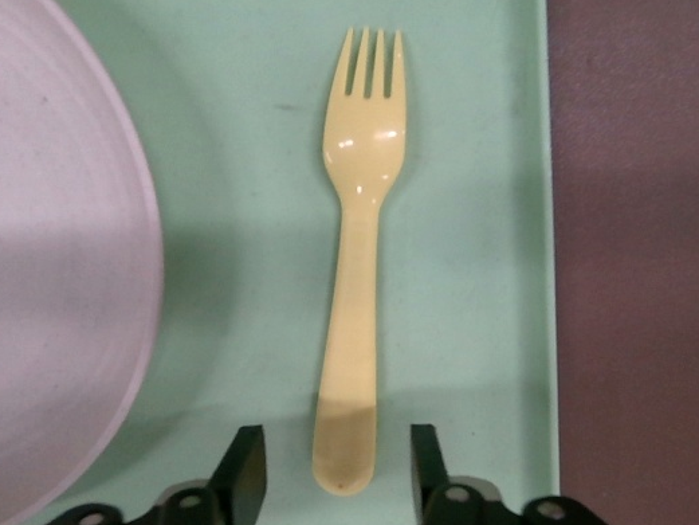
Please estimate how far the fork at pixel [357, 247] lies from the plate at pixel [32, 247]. 10.6 cm
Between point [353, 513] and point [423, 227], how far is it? 10.7 cm
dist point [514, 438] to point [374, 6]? 15.4 cm
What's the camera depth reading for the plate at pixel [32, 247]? 17.3 cm
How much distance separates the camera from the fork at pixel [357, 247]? 17.1 cm
